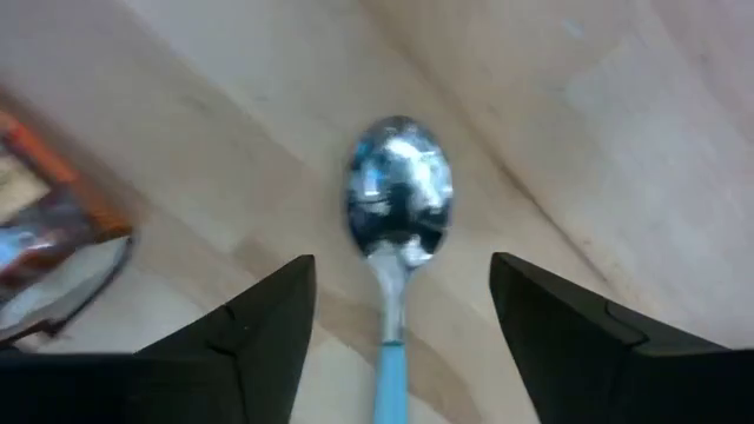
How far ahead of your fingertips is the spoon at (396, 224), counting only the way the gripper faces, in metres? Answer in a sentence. Measured along the approach axis, the fingertips are short of the spoon at (396, 224) by 0.005 m.
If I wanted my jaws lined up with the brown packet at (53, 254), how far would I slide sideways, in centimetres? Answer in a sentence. The left/right gap between the gripper fingers and the brown packet at (53, 254) measures 9.5 cm left.
